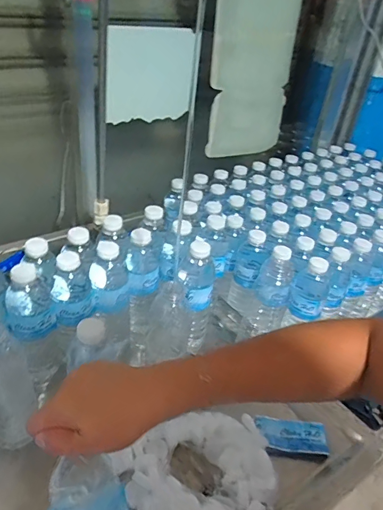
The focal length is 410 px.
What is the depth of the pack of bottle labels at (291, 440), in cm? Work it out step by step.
Opposite edges: (259, 432), (327, 441)
Real span ≈ 10.0 cm
Span in the image = √((327 − 259)² + (441 − 432)²) = 69 px
Distance = focal length × real span ÷ span in the image = 410 × 10.0 ÷ 69 = 59.4 cm
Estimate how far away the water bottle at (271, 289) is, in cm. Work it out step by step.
Opposite edges: (282, 245), (262, 333)
Real span ≈ 16.2 cm
Span in the image = √((282 − 262)² + (333 − 245)²) = 90 px
Distance = focal length × real span ÷ span in the image = 410 × 16.2 ÷ 90 = 73.8 cm
